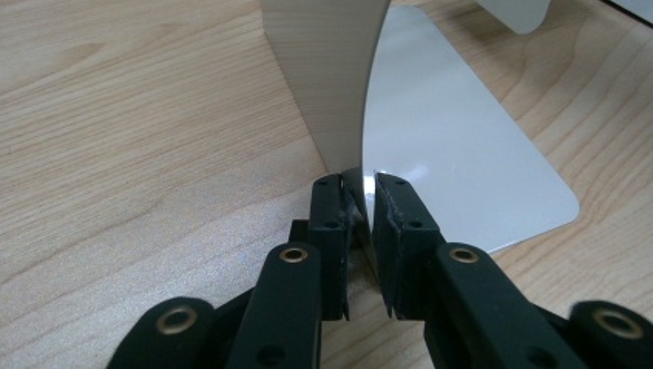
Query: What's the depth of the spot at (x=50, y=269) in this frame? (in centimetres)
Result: 10.0 cm
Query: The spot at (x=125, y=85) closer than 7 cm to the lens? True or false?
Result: False
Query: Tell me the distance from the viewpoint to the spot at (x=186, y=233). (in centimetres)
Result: 10.9 cm
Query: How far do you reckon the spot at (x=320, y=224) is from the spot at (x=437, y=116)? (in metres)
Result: 0.092 m
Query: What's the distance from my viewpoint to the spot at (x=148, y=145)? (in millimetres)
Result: 126 mm
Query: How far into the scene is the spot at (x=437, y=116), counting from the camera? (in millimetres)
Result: 143 mm
